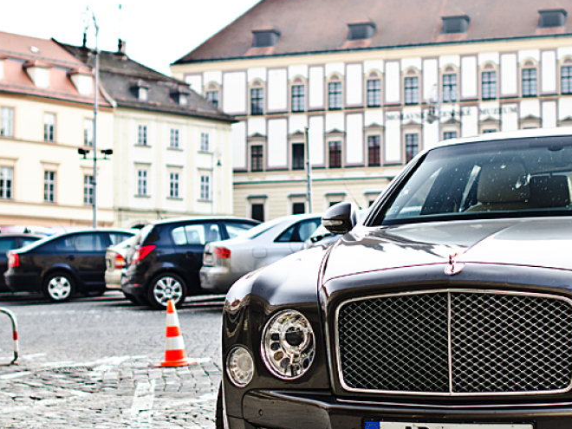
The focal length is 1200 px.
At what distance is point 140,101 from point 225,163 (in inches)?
306

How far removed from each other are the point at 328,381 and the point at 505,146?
220cm

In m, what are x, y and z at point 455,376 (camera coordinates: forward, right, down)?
(4.22, 0.60, 0.57)

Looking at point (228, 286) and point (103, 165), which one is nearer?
point (228, 286)

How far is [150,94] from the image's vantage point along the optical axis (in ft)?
248

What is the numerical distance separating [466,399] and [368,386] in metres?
0.39

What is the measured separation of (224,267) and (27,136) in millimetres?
50196

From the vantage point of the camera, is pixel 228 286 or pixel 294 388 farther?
pixel 228 286

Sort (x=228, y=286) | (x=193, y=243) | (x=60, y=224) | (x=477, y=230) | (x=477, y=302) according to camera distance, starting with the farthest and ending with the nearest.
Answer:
1. (x=60, y=224)
2. (x=193, y=243)
3. (x=228, y=286)
4. (x=477, y=230)
5. (x=477, y=302)

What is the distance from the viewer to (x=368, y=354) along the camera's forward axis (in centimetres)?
440

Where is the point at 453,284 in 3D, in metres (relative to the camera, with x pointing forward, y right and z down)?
(4.24, 0.60, 0.25)

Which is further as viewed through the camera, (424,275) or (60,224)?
(60,224)

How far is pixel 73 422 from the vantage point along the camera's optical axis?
823 centimetres

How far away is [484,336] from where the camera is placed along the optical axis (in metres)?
4.20

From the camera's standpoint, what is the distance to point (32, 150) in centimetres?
6771

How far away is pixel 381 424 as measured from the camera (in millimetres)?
4301

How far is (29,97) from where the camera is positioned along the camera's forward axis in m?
67.5

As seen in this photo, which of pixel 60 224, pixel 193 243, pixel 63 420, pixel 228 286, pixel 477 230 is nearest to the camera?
pixel 477 230

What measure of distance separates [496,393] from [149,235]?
60.6 ft

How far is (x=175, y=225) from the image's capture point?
22360mm

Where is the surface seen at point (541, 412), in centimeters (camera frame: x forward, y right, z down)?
(406, 87, 68)

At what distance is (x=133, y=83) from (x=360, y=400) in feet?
236

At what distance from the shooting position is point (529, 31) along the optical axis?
77.0m
